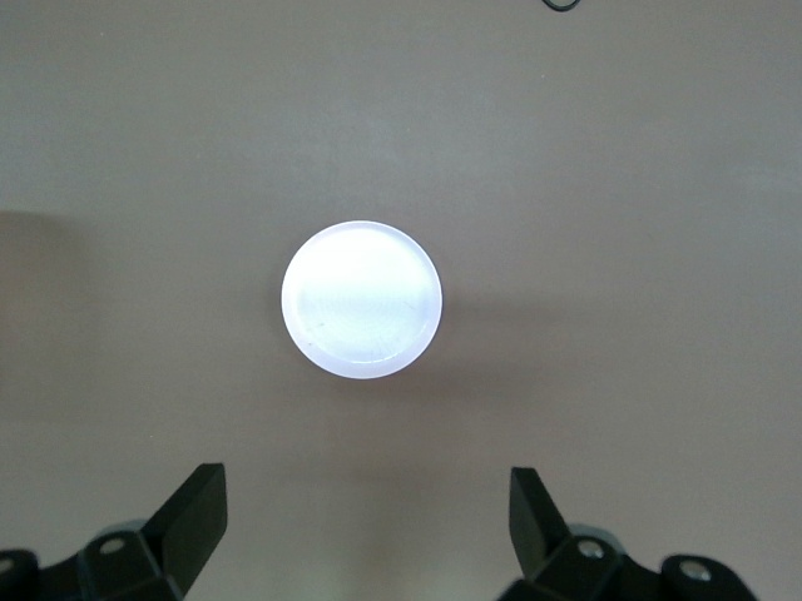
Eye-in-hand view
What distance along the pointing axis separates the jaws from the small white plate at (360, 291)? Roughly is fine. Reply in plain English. The approach-axis offset between the TCP and the small white plate is 0.41 metres.
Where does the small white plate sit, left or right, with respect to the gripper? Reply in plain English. With respect to the fingers, the small white plate is located on the left.
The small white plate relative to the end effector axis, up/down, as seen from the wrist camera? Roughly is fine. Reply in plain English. Relative to where the jaws point in the wrist view, the small white plate is 0.03 metres up.
